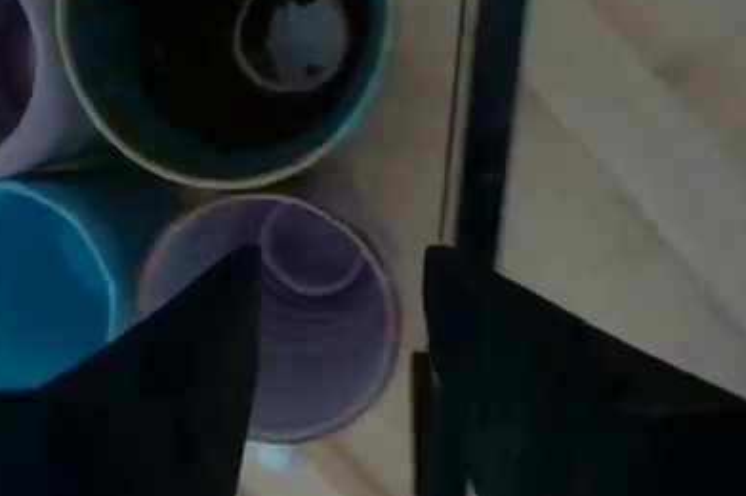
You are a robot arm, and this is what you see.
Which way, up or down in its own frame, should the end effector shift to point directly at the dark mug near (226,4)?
For pointing at the dark mug near (226,4), the required vertical shift in the tool frame is up.
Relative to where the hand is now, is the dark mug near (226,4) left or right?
Left, no doubt.
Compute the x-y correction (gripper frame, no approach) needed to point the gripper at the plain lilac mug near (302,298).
The in-plane displacement from the gripper axis to the plain lilac mug near (302,298) amounts to 0.8 cm left and 8.1 cm down.
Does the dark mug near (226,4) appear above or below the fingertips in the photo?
The dark mug near (226,4) appears above the fingertips in the photo.
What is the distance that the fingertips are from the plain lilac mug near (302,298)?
About 15.0 cm from the plain lilac mug near (302,298).
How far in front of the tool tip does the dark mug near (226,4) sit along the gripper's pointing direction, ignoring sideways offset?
18.3 cm from the fingertips.
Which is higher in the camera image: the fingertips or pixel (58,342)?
The fingertips are higher in the camera image.
